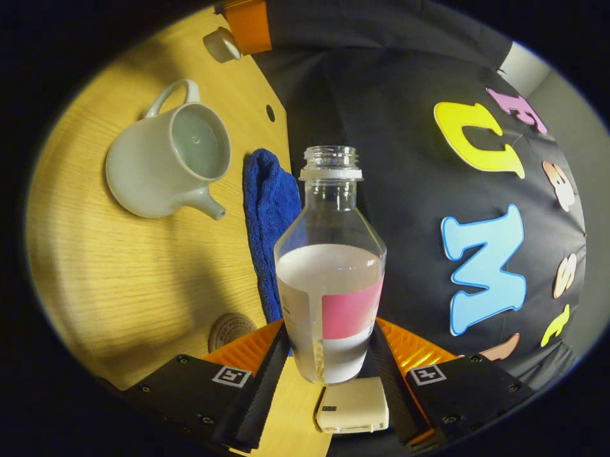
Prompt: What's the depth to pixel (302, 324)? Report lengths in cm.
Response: 9.2 cm

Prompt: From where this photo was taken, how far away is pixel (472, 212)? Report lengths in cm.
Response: 35.1 cm

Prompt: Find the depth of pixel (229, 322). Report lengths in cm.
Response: 19.7 cm

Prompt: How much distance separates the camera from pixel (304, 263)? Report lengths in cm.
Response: 8.3 cm

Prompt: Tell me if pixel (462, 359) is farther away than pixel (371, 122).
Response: Nope

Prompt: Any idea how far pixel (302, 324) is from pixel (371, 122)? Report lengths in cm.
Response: 55.2 cm

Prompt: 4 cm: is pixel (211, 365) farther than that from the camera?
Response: Yep

